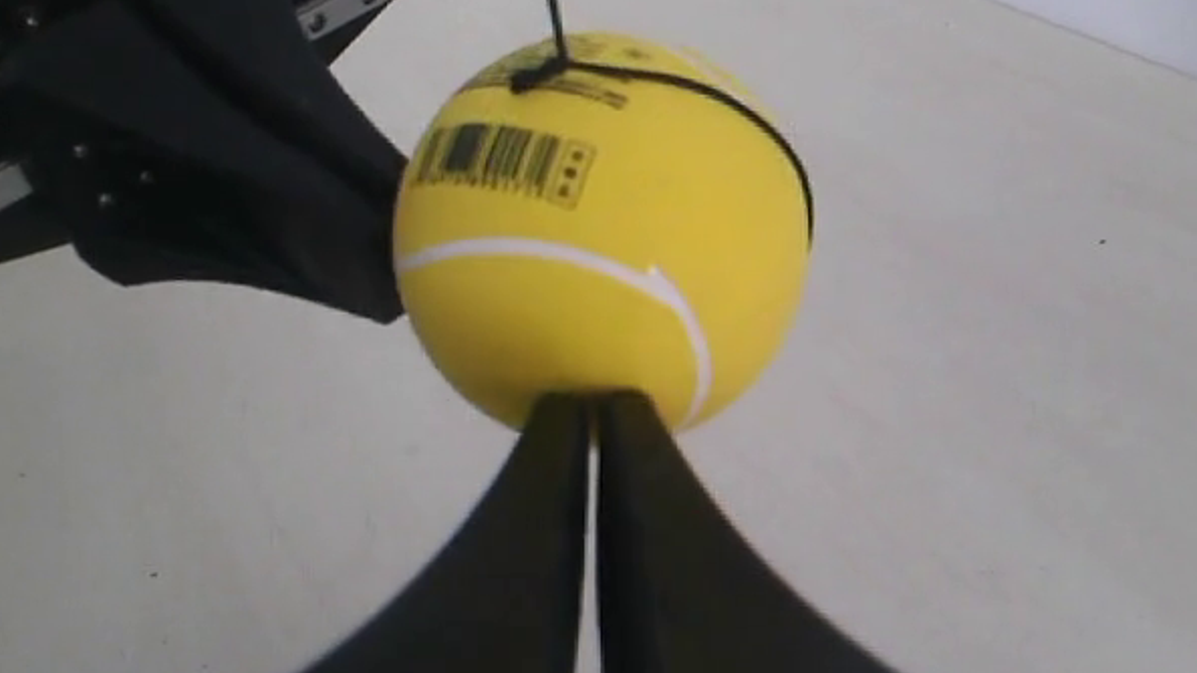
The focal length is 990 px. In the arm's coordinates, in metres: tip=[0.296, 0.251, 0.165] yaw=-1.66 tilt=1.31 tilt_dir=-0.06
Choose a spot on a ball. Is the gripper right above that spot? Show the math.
Ball: at (603, 252)
Where the gripper would land: (599, 463)
Offset right in the picture: about 0.003 m
Offset up in the picture: about 0.007 m
Picture right, in the arm's axes = (cos(yaw), sin(yaw)) = (cos(-1.66), sin(-1.66)) = (-0.089, -0.996)
Picture up, in the arm's axes = (-sin(yaw), cos(yaw)) = (0.996, -0.089)
Move = offset right * picture right + offset up * picture up = 0.003 * (-0.089, -0.996) + 0.007 * (0.996, -0.089) = (0.007, -0.004) m
Goal = tip + move = (0.296, 0.251) + (0.007, -0.004) = (0.303, 0.247) m
Length of the move = sqrt(0.007^2 + (-0.004)^2) = 0.008 m
Lined up (within 0.02 m)? 0.008 < 0.02, so yes
